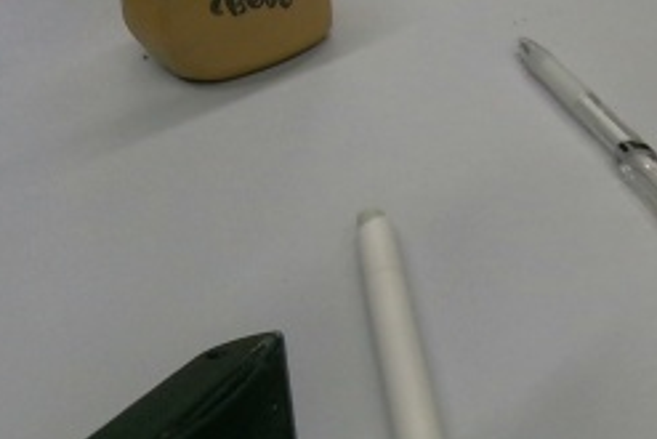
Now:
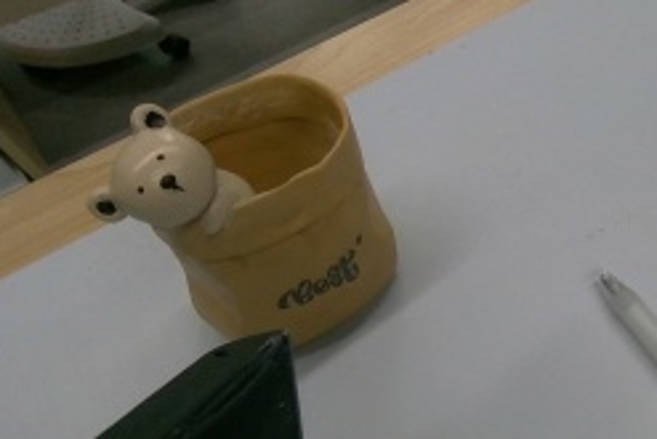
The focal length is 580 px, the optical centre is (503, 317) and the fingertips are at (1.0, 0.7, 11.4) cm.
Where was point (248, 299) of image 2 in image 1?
out of view
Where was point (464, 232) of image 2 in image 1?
[397, 12]
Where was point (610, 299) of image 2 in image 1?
[527, 59]
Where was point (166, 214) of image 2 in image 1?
out of view
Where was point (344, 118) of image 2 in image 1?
out of view
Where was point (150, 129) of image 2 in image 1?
out of view
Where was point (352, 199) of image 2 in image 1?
out of view
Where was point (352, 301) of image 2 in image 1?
[284, 37]
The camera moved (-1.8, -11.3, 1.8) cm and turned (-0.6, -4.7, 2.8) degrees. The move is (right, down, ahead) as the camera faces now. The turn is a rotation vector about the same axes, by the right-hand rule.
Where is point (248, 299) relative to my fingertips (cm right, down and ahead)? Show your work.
Match in image 1: out of view, so can't triangulate
Estimated depth ≈ 20.5 cm
Right of the camera = (x − centre x) × depth / focal length = (248 − 503) × 20.5 / 580 = -9.0 cm
Down from the camera = (y − centre y) × depth / focal length = (299 − 317) × 20.5 / 580 = -0.6 cm
Offset = (right, down, depth) − fingertips = (-9.0, -0.6, 20.5) − (1.0, 0.7, 11.4) = (-10.0, -1.3, 9.1) cm
Between the fingers? no
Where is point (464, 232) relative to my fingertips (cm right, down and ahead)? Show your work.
Match in image 1: (397, 12)
Lens distortion: small
Corrected for the turn = (397, 12) rotated by (0.6, 4.7, -2.8) degrees = (430, 12)
Parallax in y = 12 − 232 = -220 px
Pixels from centre = 12 − 317 = -305 px
Depth = (focal length × move down − pixels from centre × move ahead) / parallax = (580 × (-11.3) − (-305) × 1.8) / (-220) = (-6554 − (-549)) / (-220) = -6005 / (-220) = 27.3 cm
Right of the camera = (x − centre x) × depth / focal length = (464 − 503) × 27.3 / 580 = -1.8 cm
Down from the camera = (y − centre y) × depth / focal length = (232 − 317) × 27.3 / 580 = -4.0 cm
Offset = (right, down, depth) − fingertips = (-1.8, -4.0, 27.3) − (1.0, 0.7, 11.4) = (-2.8, -4.7, 15.9) cm
Between the fingers? no
